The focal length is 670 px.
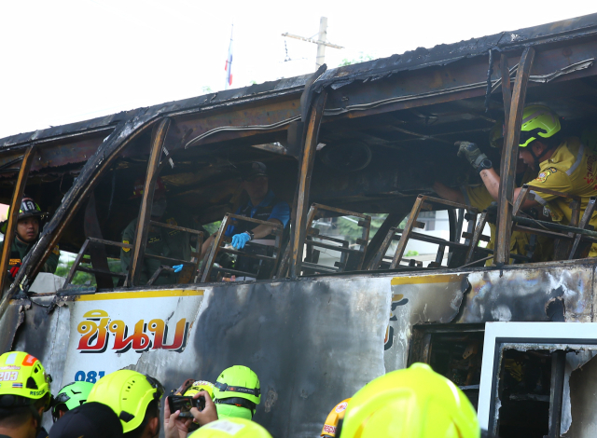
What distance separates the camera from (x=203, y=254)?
7.89 meters

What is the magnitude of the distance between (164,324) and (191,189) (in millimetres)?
3519

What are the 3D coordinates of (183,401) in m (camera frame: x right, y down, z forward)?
(-0.55, 0.87, 3.20)

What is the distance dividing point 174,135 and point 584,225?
3840 mm

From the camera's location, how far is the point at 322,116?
5246 millimetres

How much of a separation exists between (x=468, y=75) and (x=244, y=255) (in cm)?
286

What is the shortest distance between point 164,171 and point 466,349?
5150mm

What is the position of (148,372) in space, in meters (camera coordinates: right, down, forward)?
(-1.26, 1.29, 5.63)

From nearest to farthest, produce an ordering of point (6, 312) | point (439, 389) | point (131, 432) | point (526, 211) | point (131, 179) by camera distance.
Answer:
point (439, 389) → point (131, 432) → point (526, 211) → point (6, 312) → point (131, 179)

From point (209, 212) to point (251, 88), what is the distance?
381 centimetres

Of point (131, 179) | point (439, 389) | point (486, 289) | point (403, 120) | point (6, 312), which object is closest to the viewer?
point (439, 389)

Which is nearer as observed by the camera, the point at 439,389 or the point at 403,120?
the point at 439,389

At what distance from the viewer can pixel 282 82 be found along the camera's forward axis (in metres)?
5.52

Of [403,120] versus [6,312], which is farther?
[6,312]

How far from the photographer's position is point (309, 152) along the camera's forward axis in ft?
17.1

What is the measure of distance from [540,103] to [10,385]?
3.91 meters

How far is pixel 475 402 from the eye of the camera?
406 cm

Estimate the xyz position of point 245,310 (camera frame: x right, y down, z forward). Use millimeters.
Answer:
(-410, 716, 5203)

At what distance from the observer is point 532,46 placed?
4.09 m

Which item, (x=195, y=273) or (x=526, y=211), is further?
(x=195, y=273)

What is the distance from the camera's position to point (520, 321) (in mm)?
3545

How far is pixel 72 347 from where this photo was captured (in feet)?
20.5

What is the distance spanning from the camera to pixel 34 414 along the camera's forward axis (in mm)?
3338
